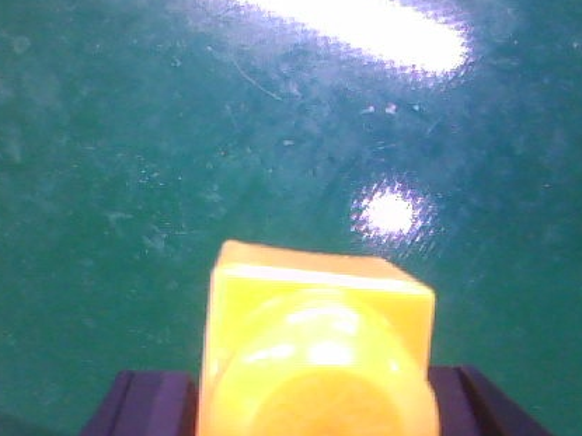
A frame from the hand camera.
Pixel column 269, row 149 is at a depth of three hundred thirteen millimetres.
In camera coordinates, pixel column 14, row 327 has a depth of two hundred eighty millimetres.
The camera's distance to pixel column 156, row 55 comes out to three hundred twenty millimetres.
In the depth comparison of pixel column 18, row 63 and pixel column 359, row 337, the closer one is pixel column 359, row 337.
The estimated depth of pixel column 61, row 160 from the camera is three hundred one millimetres.
The image puts pixel column 107, row 63 at a depth of three hundred sixteen millimetres.
